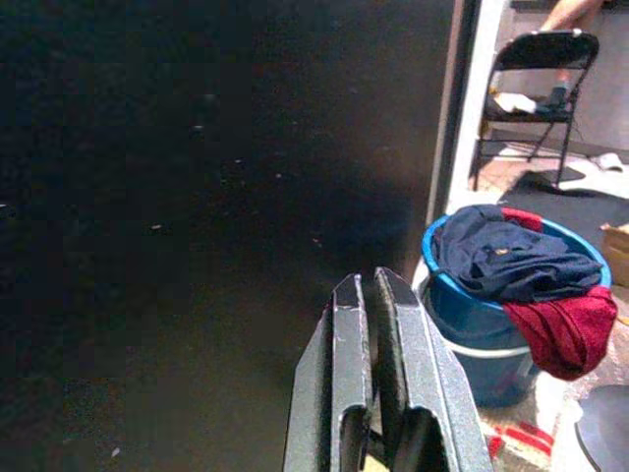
Find a dark wall. Give the pixel, then the depth in centimeters.

(198, 198), 33.8cm

